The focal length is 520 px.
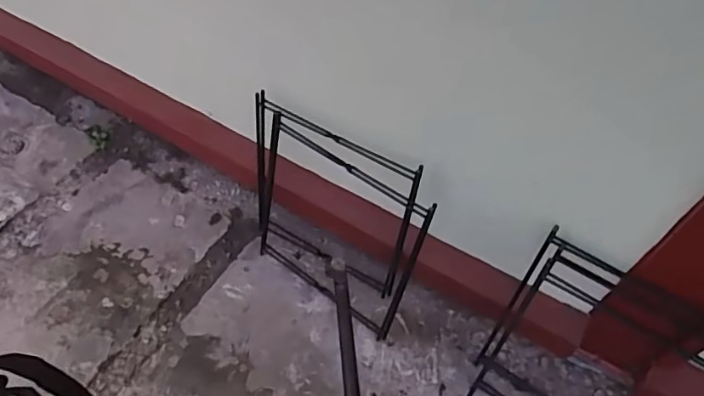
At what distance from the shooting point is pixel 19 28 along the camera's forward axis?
5.924ft

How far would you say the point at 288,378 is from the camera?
1367 millimetres

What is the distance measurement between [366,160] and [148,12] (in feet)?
2.213

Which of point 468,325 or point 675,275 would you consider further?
point 468,325

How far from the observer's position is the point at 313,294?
4.998ft

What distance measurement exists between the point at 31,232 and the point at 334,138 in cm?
103.1

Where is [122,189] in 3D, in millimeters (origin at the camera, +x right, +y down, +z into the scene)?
(-748, -26, 1705)

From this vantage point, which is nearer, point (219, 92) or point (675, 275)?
point (675, 275)

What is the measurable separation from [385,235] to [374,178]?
0.259m

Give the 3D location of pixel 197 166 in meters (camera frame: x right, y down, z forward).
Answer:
(-0.510, -0.105, 1.728)

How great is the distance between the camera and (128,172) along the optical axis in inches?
68.64

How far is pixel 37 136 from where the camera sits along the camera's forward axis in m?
1.805

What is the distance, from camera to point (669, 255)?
1.024m

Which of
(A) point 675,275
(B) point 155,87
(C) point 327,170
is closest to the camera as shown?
(A) point 675,275

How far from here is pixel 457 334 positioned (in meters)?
1.476

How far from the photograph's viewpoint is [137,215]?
166.0 cm

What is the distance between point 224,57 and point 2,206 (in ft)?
3.201

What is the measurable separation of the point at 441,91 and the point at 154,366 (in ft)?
3.313

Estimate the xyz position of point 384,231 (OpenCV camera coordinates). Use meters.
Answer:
(0.088, 0.090, 1.407)

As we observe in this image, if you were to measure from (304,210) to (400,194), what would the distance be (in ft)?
1.421

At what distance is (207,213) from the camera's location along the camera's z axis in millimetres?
1678

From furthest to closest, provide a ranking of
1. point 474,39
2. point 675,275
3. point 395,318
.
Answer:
point 395,318, point 675,275, point 474,39

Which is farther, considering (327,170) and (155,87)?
(155,87)
